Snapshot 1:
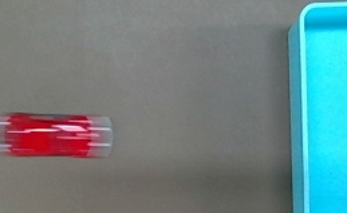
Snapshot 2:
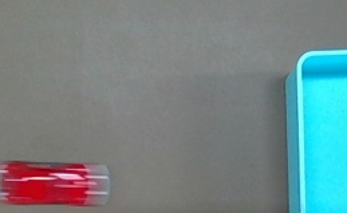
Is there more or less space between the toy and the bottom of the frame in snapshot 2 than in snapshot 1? less
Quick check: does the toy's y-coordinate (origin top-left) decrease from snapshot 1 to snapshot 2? no
